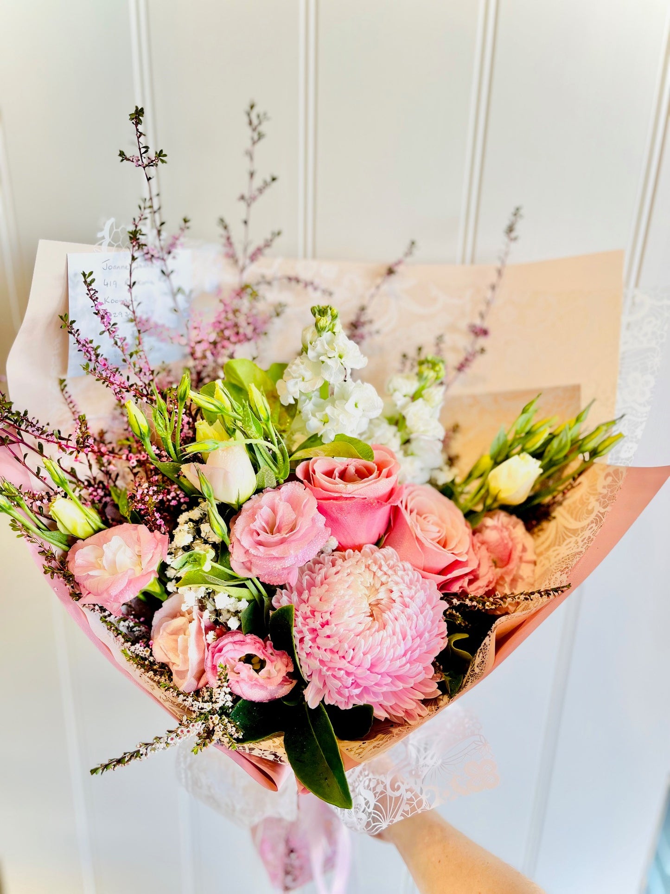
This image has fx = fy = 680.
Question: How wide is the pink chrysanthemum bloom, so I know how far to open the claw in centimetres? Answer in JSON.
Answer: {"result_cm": 11.4}

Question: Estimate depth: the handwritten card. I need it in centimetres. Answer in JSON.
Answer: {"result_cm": 47.5}

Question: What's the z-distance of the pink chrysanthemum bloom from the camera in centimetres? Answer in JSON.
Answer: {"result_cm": 40.0}

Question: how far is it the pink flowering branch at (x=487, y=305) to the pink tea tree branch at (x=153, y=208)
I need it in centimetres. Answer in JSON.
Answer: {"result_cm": 29.1}

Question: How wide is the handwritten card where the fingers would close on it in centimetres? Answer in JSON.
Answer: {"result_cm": 9.0}

